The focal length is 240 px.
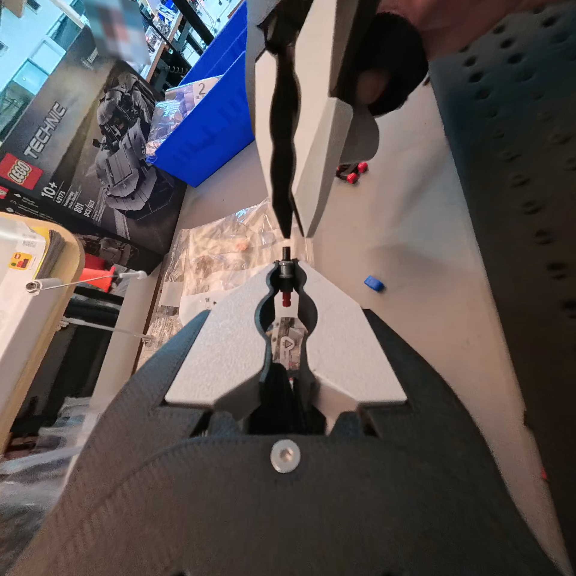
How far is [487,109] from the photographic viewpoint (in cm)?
18.1

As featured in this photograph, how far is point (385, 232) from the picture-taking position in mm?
224

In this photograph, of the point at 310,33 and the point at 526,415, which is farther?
the point at 526,415

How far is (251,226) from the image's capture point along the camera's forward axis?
1.006ft

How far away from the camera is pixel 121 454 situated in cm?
5.3

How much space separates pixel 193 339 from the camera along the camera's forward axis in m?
0.081

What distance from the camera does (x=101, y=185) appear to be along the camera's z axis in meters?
0.438

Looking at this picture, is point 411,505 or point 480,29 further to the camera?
point 480,29

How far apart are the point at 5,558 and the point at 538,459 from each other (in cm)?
55.8

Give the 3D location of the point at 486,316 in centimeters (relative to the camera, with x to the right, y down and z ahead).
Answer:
(13.0, 1.8, 15.9)

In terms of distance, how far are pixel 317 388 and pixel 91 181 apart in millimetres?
549

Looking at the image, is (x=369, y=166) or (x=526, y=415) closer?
(x=526, y=415)

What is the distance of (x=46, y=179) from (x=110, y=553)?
532 mm

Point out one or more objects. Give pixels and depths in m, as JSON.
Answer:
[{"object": "Lego set box", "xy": [93, 156], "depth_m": 0.435}, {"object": "small Lego assembly", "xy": [286, 274], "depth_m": 0.128}, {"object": "blue bin", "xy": [212, 124], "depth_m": 0.414}]

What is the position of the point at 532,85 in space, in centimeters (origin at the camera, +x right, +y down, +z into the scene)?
(17.0, -14.1, 16.8)

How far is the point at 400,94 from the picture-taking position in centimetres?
12.8

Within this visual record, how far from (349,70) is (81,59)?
623mm

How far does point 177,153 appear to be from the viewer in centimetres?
46.0
